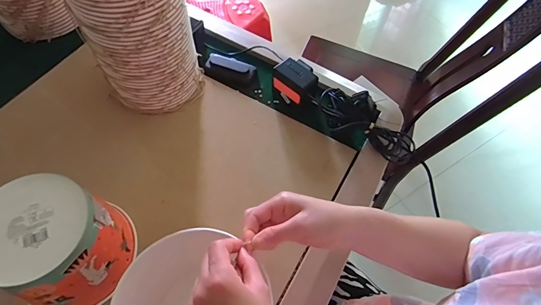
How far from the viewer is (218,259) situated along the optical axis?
30.0 cm

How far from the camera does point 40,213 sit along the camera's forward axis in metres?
0.392

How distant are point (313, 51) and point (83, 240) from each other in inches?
38.62

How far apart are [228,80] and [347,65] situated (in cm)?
64.3

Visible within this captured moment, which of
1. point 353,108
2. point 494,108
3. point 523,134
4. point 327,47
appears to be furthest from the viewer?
point 523,134

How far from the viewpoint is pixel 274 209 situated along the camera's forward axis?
368 mm

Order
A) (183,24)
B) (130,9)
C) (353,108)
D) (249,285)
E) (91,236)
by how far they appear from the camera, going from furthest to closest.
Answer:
1. (353,108)
2. (183,24)
3. (130,9)
4. (91,236)
5. (249,285)

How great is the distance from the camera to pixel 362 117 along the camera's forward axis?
0.583 metres

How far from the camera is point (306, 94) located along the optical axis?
23.36 inches

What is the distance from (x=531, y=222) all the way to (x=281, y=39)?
6.292 feet

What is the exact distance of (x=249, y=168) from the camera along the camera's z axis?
59.3 cm

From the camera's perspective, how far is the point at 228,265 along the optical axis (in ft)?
0.976

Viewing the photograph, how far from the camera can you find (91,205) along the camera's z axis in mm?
398

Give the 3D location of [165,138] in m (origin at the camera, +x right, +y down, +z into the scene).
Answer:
(-0.189, -0.025, 0.603)

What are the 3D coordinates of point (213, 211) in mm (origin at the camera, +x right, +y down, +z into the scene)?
(-95, 97, 552)

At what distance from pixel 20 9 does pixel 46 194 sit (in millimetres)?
455

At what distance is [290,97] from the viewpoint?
0.635 metres

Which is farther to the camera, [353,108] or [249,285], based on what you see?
[353,108]

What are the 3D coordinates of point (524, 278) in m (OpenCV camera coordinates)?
(0.227, 0.112, 0.298)

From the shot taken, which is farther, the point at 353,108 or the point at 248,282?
the point at 353,108

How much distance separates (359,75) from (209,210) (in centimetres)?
81.5

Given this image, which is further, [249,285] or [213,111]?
[213,111]

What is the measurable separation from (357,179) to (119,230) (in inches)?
15.45
